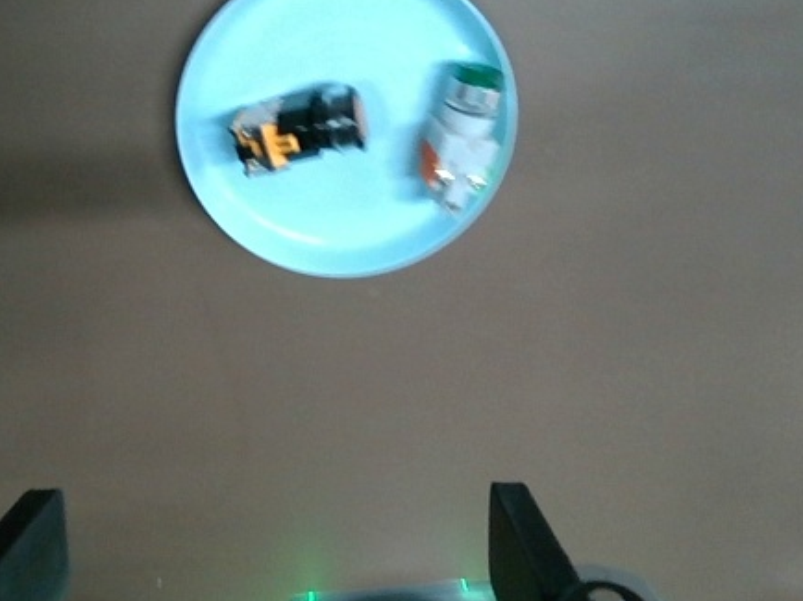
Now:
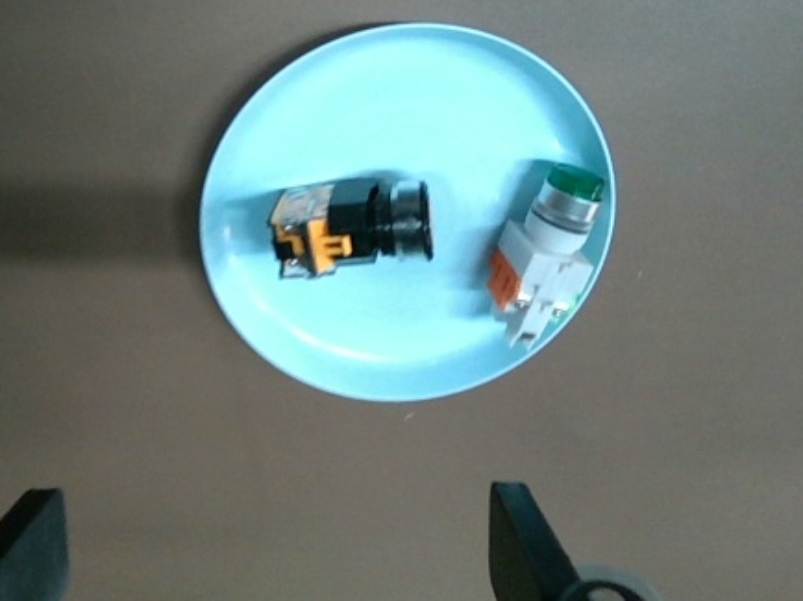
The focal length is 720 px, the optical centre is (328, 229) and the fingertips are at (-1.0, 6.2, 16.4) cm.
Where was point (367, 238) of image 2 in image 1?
[309, 135]
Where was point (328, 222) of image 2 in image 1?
[278, 126]
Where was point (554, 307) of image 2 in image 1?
[471, 181]
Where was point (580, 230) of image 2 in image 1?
[483, 113]
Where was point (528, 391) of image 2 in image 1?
[469, 260]
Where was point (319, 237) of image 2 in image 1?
[270, 138]
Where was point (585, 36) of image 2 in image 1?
out of view
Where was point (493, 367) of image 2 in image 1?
[432, 239]
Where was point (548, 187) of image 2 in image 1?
[455, 82]
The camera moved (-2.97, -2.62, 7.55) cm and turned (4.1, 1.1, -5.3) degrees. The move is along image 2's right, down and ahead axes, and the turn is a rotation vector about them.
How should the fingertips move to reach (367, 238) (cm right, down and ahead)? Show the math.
In image 1: (309, 135)
Lens distortion: small
With the camera's turn undone = (309, 135) rotated by (-4.1, -1.1, 5.3) degrees = (302, 185)
Parallax in x = 302 - 367 = -65 px
Pixels from centre = 302 - 328 = -26 px
Depth = (focal length * move right - pixels from centre * move ahead) / parallax = (720 * (-2.97) - (-26) * 7.55) / (-65) = (-2138.4 - (-196.3)) / (-65) = -1942.1 / (-65) = 29.9 cm
Right of the camera = (x - centre x) * depth / focal length = (367 - 328) * 29.9 / 720 = 1.6 cm
Down from the camera = (y - centre y) * depth / focal length = (238 - 229) * 29.9 / 720 = 0.4 cm
Offset = (right, down, depth) - fingertips = (1.6, 0.4, 29.9) - (-1.0, 6.2, 16.4) = (2.6, -5.8, 13.5) cm
Is that point where the fingertips would close? no
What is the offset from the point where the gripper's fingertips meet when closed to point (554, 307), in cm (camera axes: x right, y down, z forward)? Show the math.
In image 1: (471, 181)
Lens distortion: small
With the camera's turn undone = (471, 181) rotated by (-4.1, -1.1, 5.3) degrees = (458, 245)
Parallax in x = 458 - 554 = -96 px
Pixels from centre = 458 - 328 = 130 px
Depth = (focal length * move right - pixels from centre * move ahead) / parallax = (720 * (-2.97) - 130 * 7.55) / (-96) = (-2138.4 - 981.5) / (-96) = -3119.9 / (-96) = 32.5 cm
Right of the camera = (x - centre x) * depth / focal length = (554 - 328) * 32.5 / 720 = 10.2 cm
Down from the camera = (y - centre y) * depth / focal length = (307 - 229) * 32.5 / 720 = 3.5 cm
Offset = (right, down, depth) - fingertips = (10.2, 3.5, 32.5) - (-1.0, 6.2, 16.4) = (11.2, -2.7, 16.1) cm
Is that point where the fingertips would close? no
